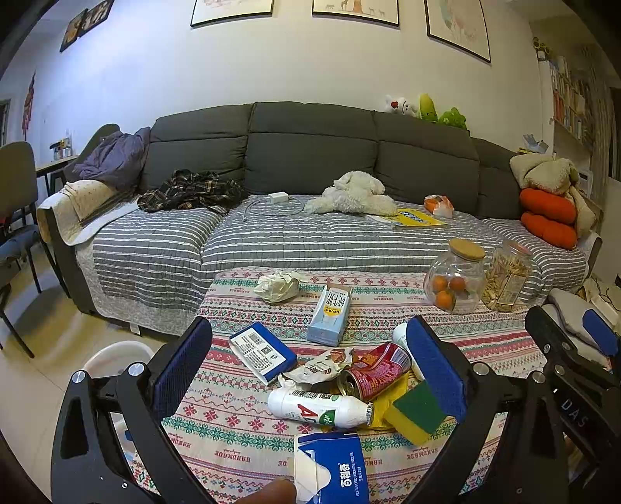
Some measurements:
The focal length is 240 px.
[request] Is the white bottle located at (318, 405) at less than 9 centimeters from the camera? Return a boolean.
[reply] False
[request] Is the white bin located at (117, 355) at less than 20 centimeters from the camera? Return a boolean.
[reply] False
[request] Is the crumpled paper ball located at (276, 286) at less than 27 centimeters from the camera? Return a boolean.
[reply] False
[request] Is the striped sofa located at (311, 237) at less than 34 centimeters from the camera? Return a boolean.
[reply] False
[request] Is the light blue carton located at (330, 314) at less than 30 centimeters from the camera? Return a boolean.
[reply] False
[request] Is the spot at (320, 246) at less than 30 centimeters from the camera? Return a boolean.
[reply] False
